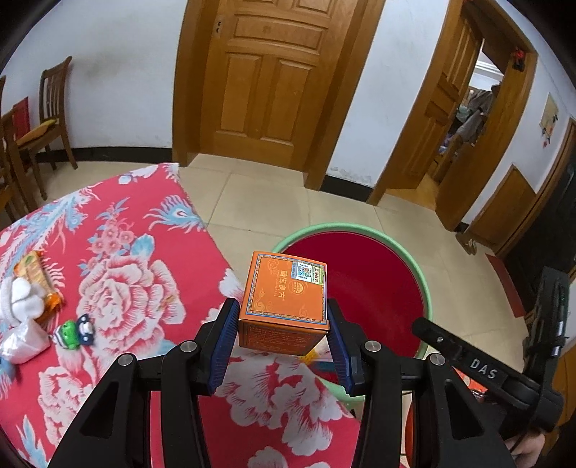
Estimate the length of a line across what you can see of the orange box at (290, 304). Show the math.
True size ~ 4.3 cm
Opposite edges: (243, 299), (327, 309)
Size in pixels = sqrt((327 - 243)**2 + (309 - 299)**2) = 85 px
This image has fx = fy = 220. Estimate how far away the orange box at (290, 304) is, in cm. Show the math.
Depth = focal length * true size / size in pixels = 220 * 4.3 / 85 = 11.1 cm
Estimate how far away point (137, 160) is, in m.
1.217
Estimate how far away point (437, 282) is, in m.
1.100
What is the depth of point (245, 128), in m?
1.307
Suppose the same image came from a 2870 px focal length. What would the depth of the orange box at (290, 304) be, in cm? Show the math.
Depth = focal length * true size / size in pixels = 2870 * 4.3 / 85 = 145.2 cm
